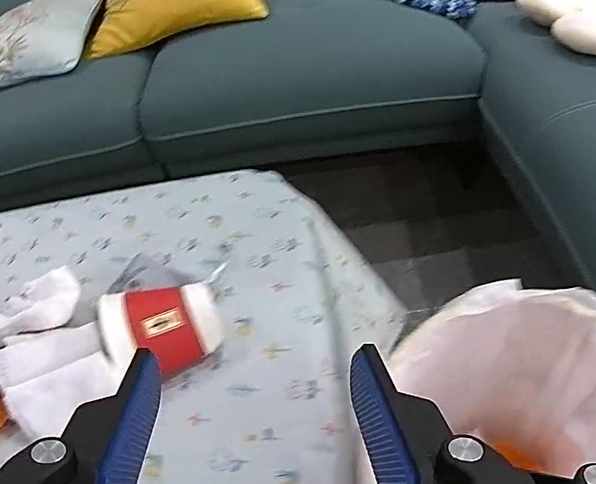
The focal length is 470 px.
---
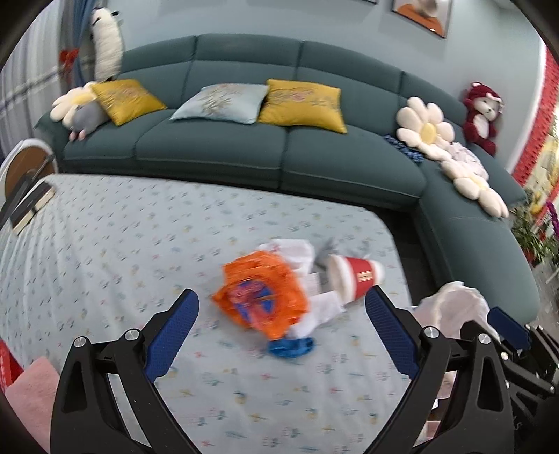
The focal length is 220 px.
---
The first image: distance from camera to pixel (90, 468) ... 7.7 cm
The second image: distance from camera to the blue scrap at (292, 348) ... 26.3 cm
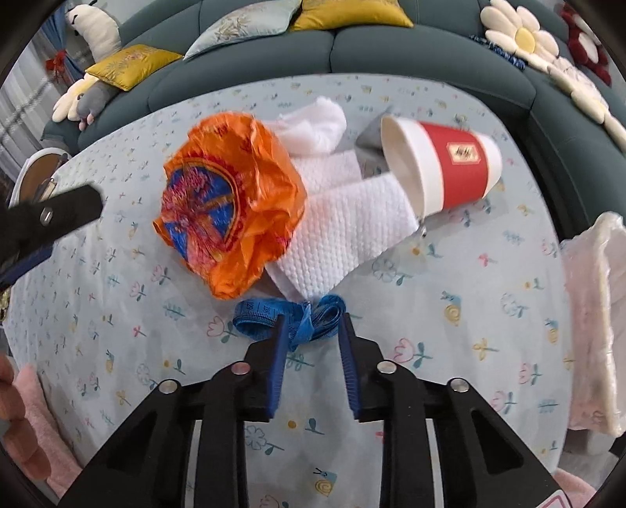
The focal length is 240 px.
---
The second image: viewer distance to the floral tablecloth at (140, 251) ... 34.2 cm
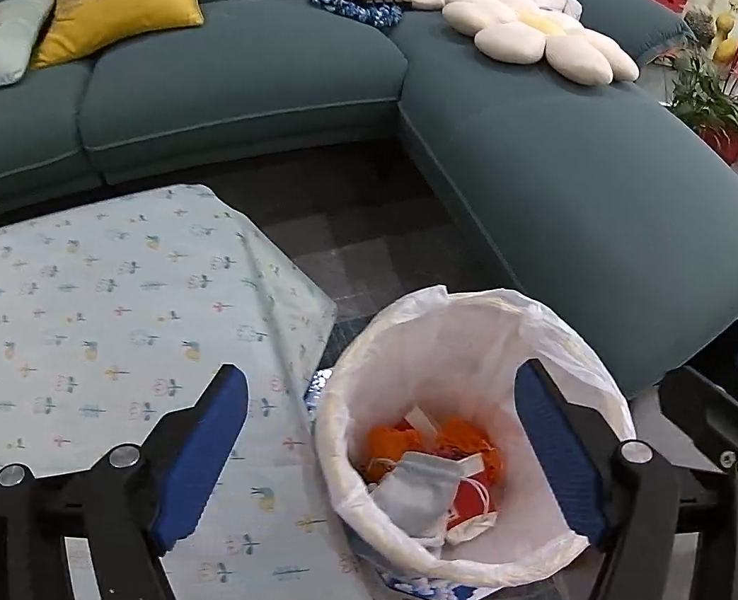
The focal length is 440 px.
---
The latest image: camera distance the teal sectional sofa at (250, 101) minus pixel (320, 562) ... 49.4 cm
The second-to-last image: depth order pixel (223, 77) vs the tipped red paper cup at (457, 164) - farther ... pixel (223, 77)
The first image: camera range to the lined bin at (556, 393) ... 37.5 cm
